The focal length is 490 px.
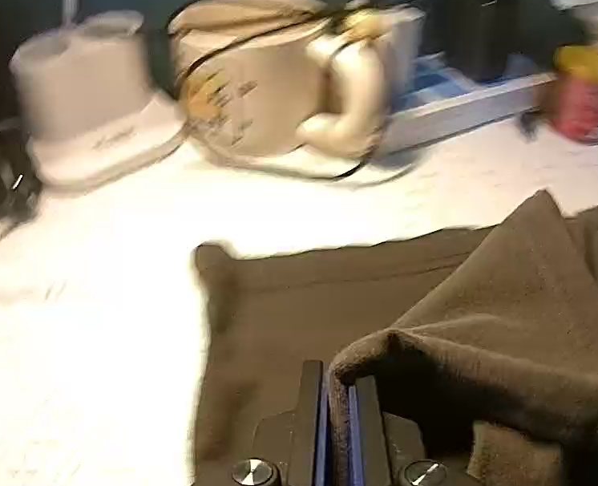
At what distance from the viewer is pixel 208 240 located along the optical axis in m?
0.233

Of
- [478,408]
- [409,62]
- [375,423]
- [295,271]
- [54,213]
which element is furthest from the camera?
[409,62]

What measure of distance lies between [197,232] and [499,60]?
246mm

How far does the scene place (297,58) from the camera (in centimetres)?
26.8

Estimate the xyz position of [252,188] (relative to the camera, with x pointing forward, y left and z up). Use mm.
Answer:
(285, 27, 32)

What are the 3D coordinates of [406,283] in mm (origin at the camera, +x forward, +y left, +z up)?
(225, -50, -19)

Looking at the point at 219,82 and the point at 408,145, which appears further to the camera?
the point at 408,145

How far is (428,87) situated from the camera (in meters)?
0.321

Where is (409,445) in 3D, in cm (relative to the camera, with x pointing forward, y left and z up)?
(8.6, -2.0, -3.8)

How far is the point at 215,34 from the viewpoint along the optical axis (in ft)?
0.856

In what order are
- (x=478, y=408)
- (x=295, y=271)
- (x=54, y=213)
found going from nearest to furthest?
(x=478, y=408), (x=295, y=271), (x=54, y=213)

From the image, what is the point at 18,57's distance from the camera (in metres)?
0.263

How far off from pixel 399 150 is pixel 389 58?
0.204 feet

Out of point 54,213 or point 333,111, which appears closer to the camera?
point 54,213

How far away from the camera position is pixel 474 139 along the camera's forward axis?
1.064 ft

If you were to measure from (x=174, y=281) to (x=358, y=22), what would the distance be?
16.9cm

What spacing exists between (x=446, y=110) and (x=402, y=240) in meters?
0.115

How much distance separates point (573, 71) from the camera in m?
0.299

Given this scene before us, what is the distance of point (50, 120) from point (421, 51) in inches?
10.60

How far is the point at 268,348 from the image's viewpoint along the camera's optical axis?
20.4cm

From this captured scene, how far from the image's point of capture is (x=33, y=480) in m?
0.161

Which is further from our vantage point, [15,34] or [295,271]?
[15,34]

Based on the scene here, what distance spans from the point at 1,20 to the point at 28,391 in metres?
0.238
